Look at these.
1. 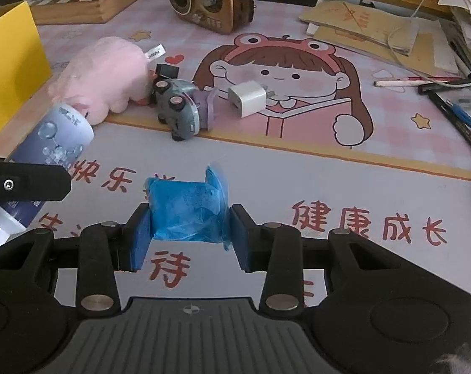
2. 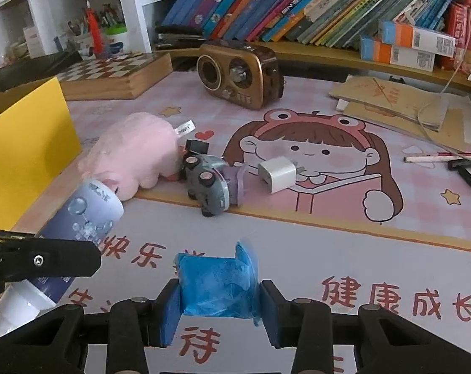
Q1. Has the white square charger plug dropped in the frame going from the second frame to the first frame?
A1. No

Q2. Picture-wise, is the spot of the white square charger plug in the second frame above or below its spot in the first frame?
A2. Below

